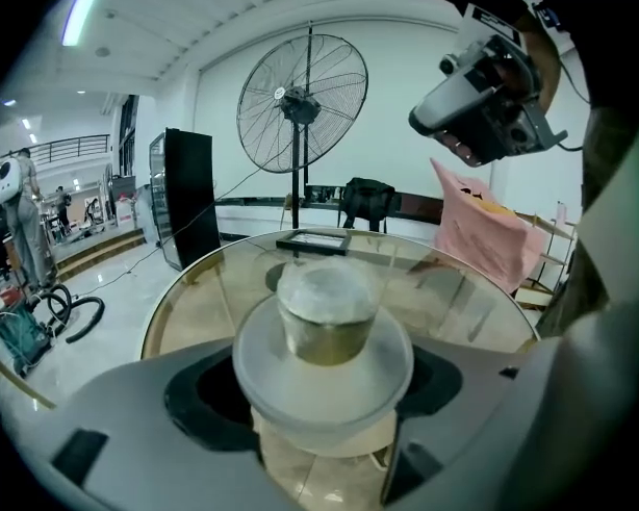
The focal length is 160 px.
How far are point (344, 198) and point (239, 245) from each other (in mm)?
1129

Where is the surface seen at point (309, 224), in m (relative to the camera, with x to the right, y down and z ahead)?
(-0.092, -0.292, 1.447)

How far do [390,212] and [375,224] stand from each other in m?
0.353

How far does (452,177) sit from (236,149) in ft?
6.939

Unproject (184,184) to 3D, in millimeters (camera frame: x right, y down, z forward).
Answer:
(-975, -514, 873)

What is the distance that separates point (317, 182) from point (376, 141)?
673 millimetres

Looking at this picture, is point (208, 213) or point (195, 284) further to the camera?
point (208, 213)

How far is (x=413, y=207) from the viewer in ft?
4.423

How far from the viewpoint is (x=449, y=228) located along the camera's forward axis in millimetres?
764

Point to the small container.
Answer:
[328,317]

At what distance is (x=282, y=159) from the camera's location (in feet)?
2.527

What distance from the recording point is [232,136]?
1483mm

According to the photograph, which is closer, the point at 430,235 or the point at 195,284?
the point at 195,284

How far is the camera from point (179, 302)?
18.1cm

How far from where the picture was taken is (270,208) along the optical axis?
1.560m

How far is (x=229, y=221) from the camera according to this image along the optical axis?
1685mm

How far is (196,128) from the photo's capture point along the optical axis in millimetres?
1527

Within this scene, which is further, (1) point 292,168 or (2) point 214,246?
(2) point 214,246
